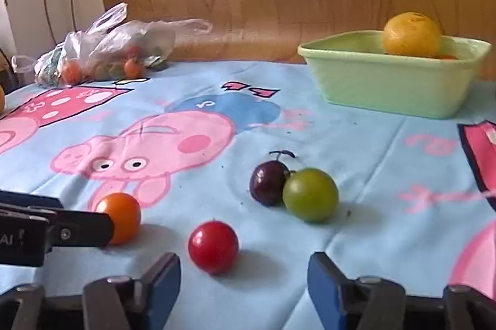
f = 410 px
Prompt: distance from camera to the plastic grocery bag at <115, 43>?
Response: about 23.7 in

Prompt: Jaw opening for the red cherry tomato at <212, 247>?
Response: about 1.0 in

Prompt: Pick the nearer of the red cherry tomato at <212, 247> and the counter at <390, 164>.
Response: the red cherry tomato

